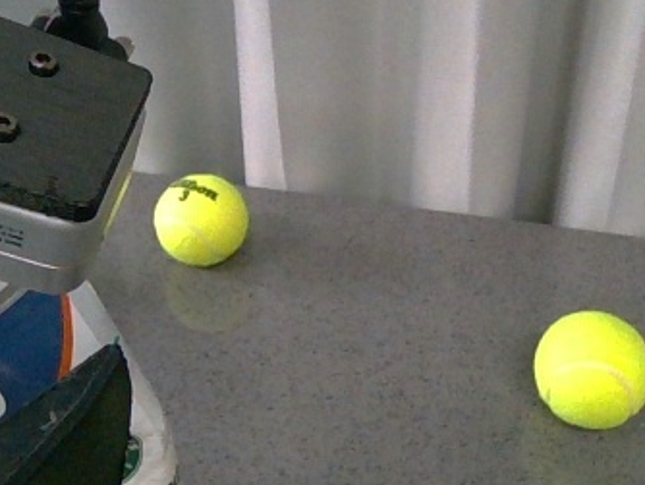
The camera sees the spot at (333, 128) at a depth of 0.66 meters.
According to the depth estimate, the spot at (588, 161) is 0.61 meters from the camera.
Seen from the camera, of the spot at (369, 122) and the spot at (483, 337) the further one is the spot at (369, 122).
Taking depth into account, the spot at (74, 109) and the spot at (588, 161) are 0.51 meters apart.
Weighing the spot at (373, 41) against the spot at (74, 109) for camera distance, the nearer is the spot at (74, 109).
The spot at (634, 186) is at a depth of 0.61 meters.
